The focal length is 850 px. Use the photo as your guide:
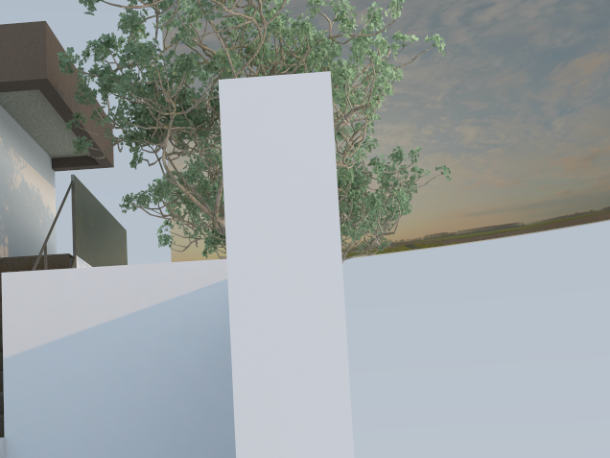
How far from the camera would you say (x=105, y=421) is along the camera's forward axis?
7355 mm

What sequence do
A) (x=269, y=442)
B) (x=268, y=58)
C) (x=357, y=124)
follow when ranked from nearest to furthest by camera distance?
(x=269, y=442)
(x=268, y=58)
(x=357, y=124)

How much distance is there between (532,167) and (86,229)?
12.3 metres

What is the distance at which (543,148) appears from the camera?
66.0 ft

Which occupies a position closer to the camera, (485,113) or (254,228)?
(254,228)

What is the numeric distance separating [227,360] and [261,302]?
406cm

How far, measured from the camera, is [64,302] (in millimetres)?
7595

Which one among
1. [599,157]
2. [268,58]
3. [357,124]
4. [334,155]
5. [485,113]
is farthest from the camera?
[485,113]

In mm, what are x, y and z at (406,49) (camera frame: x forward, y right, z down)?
(22079, 2494, -4424)

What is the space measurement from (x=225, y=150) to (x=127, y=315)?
4.23 metres

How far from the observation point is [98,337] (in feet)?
24.7

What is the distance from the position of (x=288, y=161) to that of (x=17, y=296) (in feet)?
15.7

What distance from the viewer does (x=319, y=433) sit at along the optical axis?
11.3 feet

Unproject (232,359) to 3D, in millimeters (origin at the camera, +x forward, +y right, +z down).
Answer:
(3496, -301, 543)

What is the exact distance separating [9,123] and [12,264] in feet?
8.50

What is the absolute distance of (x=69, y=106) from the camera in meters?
11.3

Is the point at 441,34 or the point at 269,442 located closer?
the point at 269,442

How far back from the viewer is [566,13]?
2038 centimetres

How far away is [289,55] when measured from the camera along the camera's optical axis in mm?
9841

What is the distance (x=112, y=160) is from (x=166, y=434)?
24.2 ft

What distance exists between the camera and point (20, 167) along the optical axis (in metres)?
12.1

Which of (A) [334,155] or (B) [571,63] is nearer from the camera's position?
(A) [334,155]

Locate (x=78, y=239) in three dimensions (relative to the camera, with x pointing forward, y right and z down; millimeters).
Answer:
(10519, -2845, 125)
